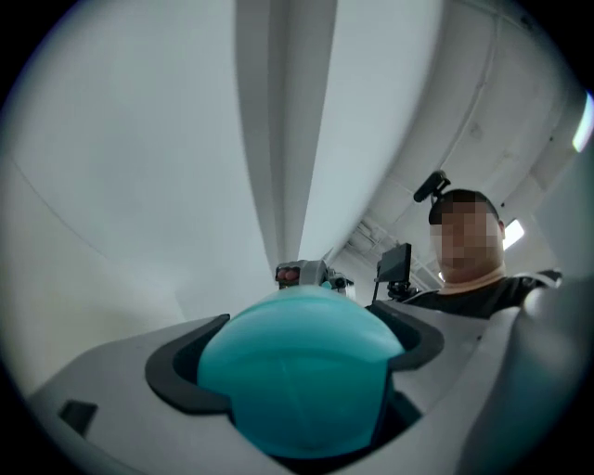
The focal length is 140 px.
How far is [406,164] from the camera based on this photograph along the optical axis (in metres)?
1.36

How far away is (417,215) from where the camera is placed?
1.73 meters

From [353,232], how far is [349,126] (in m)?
2.31

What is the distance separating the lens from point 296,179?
0.54m

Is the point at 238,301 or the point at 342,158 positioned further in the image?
the point at 238,301

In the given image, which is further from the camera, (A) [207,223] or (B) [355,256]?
(B) [355,256]

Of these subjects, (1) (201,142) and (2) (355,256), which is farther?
(2) (355,256)

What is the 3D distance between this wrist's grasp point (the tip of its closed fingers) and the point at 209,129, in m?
0.44

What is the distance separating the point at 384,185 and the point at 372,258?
5.009 feet

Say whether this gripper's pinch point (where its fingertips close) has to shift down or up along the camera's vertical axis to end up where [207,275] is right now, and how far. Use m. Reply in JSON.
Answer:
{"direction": "down", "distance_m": 0.151}

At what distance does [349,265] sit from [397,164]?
2039 mm

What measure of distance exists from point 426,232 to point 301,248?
6.989 ft

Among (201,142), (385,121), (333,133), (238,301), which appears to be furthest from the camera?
(238,301)

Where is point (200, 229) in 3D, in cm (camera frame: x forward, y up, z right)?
(45.4, 2.3, -36.1)

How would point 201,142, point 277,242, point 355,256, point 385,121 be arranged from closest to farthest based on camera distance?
1. point 201,142
2. point 385,121
3. point 277,242
4. point 355,256

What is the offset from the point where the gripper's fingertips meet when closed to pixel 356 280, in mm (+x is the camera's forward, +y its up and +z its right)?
(2499, -843, 1147)

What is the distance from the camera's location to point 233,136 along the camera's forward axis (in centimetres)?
33.2

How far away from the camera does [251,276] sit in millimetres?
1033

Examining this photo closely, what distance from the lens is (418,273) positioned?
2137 mm

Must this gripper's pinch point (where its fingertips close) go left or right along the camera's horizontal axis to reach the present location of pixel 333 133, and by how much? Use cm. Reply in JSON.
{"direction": "right", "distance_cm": 10.2}

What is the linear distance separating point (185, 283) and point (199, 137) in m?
0.63

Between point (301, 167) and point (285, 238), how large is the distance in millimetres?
595

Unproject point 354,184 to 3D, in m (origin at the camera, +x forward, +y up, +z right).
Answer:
(0.841, 0.336, 0.356)

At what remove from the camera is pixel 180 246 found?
0.42 m

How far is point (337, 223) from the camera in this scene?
1170 millimetres

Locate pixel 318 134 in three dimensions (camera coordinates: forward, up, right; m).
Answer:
(0.342, 0.288, 0.056)

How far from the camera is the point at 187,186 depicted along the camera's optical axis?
328 millimetres
